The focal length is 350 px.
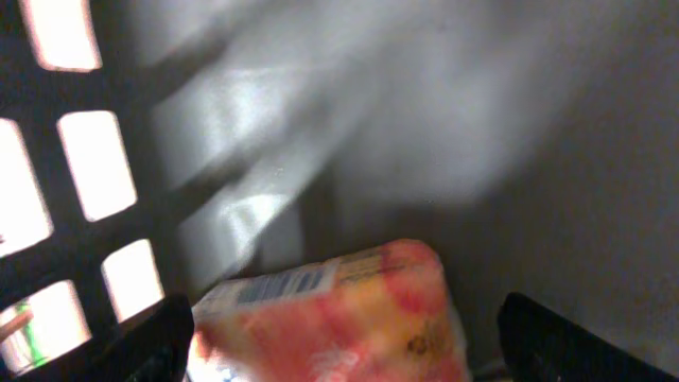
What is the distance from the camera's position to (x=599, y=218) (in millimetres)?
97

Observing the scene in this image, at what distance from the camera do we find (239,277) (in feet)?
0.382

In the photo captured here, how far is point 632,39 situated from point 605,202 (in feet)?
0.138

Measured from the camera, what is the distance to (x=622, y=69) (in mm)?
86

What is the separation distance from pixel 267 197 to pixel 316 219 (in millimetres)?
17

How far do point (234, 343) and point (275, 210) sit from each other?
39 millimetres

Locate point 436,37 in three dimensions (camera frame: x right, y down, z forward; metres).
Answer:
(0.025, -0.041, 0.091)

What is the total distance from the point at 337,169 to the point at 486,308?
6.4cm

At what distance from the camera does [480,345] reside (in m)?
0.111

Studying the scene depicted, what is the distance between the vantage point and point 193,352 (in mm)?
95

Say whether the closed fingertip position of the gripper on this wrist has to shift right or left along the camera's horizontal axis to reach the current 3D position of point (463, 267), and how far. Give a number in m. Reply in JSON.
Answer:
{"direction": "right", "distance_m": 0.038}

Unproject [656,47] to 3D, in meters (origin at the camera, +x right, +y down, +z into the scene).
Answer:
(0.077, -0.035, 0.084)

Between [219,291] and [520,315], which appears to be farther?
[219,291]

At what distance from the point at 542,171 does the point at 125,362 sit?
0.363ft

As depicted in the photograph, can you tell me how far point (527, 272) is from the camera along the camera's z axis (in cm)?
10.4

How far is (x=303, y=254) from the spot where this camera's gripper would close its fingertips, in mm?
24

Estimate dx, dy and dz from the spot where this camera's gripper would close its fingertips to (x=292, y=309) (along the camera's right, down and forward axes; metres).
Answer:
(-0.012, -0.003, -0.007)

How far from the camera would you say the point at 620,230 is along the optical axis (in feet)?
0.318

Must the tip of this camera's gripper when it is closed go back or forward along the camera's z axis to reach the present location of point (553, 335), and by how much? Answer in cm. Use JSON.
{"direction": "back", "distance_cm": 2.3}

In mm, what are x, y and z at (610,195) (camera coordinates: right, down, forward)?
(75, 1, 95)

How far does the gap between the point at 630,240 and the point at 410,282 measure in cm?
6.7

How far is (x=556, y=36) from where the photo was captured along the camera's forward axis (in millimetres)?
87

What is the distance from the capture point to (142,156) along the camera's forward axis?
0.325 ft

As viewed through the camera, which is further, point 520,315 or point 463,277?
point 463,277
